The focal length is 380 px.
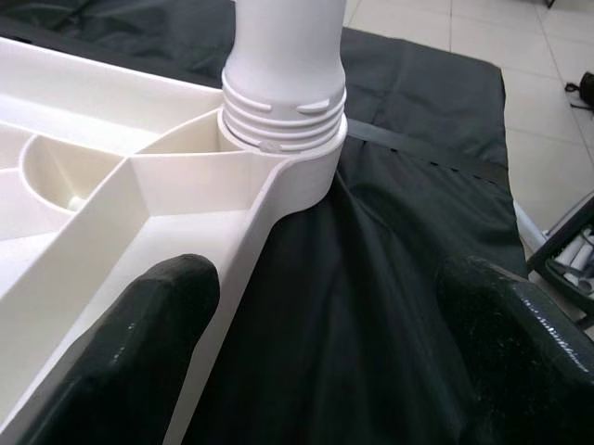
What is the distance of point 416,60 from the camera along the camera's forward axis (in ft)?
1.37

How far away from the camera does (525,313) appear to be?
0.221ft

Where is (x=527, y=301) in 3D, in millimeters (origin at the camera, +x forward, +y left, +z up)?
(69, -42, -15)

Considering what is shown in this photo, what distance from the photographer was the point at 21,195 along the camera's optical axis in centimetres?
18.5

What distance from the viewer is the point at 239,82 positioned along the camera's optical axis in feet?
0.62

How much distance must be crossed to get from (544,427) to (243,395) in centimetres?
12.9

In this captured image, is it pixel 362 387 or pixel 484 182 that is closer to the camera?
pixel 362 387

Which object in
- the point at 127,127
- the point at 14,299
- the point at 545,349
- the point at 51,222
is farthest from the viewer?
the point at 127,127

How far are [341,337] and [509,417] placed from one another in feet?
0.40

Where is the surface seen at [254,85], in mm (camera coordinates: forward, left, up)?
(185, 22, 67)

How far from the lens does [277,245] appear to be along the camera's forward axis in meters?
0.22

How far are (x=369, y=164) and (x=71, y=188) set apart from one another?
18.9cm

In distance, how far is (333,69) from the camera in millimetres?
191

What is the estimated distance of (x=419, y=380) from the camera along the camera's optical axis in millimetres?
179

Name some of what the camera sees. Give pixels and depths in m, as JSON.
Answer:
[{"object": "leg", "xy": [283, 56], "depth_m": 0.175}]

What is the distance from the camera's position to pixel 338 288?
20.6cm

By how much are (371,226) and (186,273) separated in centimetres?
16.6

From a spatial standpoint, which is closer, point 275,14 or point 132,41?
point 275,14
